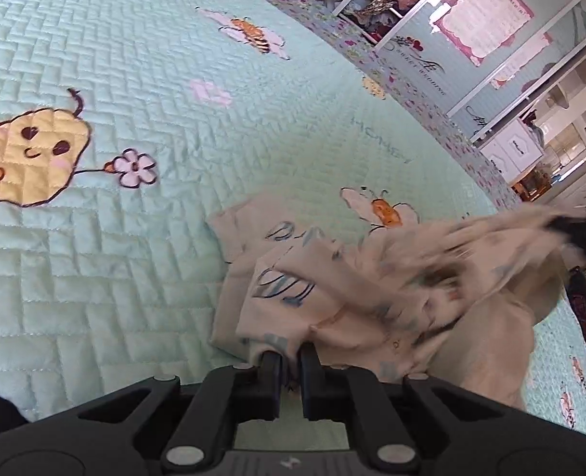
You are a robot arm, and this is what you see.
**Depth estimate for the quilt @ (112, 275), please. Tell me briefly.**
Approximately 159 mm.

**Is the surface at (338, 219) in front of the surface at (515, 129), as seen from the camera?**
Yes.

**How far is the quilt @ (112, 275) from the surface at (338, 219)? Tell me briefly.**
Looks like 217 mm.

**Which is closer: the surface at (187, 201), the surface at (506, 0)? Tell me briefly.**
Closer: the surface at (187, 201)

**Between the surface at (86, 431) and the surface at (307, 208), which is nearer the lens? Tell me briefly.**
The surface at (86, 431).

